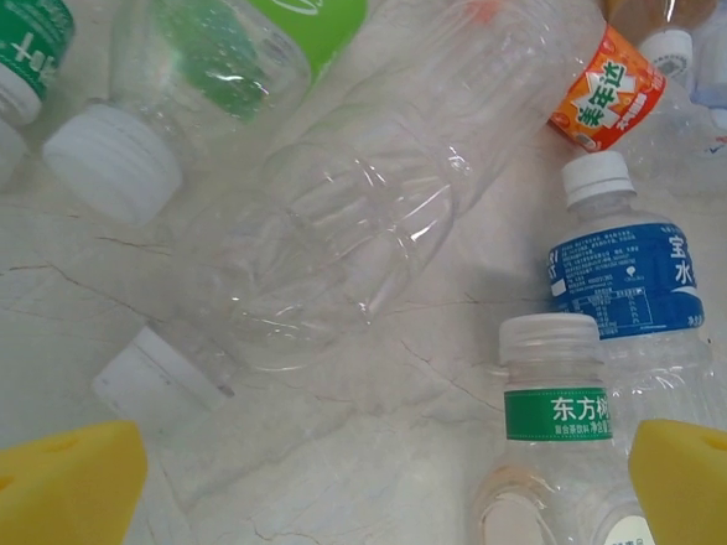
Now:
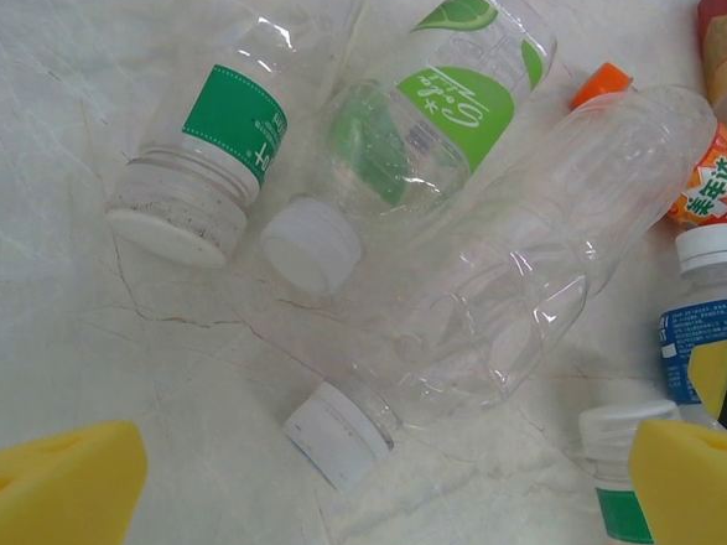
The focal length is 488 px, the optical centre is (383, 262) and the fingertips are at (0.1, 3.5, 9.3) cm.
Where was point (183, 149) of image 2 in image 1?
out of view
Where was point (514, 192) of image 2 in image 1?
[370, 95]
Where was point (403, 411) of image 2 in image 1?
[239, 352]
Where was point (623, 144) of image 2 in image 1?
[496, 40]
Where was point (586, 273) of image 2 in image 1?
[451, 182]
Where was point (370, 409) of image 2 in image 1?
[199, 352]
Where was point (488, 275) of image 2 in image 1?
[328, 187]
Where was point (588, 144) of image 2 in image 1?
[457, 40]
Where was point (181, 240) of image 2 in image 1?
out of view
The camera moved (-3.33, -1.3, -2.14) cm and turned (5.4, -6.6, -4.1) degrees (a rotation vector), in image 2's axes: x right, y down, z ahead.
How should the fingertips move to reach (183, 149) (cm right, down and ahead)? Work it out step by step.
In image 1: out of view, so can't triangulate
Estimated depth: about 14.4 cm
Right of the camera = (x - centre x) * depth / focal length = (183 - 383) * 14.4 / 488 = -5.9 cm
Down from the camera = (y - centre y) * depth / focal length = (149 - 262) * 14.4 / 488 = -3.3 cm
Offset = (right, down, depth) - fingertips = (-5.9, -3.3, 14.4) - (0.1, 3.5, 9.3) = (-6.0, -6.8, 5.1) cm
Between the fingers? no
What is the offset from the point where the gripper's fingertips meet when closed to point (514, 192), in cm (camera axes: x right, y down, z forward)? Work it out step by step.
In image 1: (370, 95)
Lens distortion: small
Corrected for the turn = (370, 95) rotated by (-5.4, 6.6, 4.1) degrees = (436, 146)
Parallax in x = 436 - 514 = -78 px
Pixels from centre = 436 - 383 = 53 px
Depth = (focal length * move right - pixels from centre * move ahead) / parallax = (488 * (-3.33) - 53 * (-2.14)) / (-78) = (-1625.04 - (-113.42)) / (-78) = -1511.62 / (-78) = 19.4 cm
Right of the camera = (x - centre x) * depth / focal length = (514 - 383) * 19.4 / 488 = 5.2 cm
Down from the camera = (y - centre y) * depth / focal length = (192 - 262) * 19.4 / 488 = -2.8 cm
Offset = (right, down, depth) - fingertips = (5.2, -2.8, 19.4) - (0.1, 3.5, 9.3) = (5.1, -6.3, 10.1) cm
Between the fingers? no
